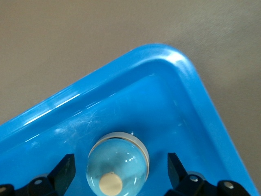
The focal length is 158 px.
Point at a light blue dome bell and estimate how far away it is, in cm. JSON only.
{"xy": [118, 165], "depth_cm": 13.6}
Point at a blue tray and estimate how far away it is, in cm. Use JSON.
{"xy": [163, 51], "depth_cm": 12.9}
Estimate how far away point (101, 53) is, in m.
0.17
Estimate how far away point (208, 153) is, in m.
0.15
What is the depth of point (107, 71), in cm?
13.4
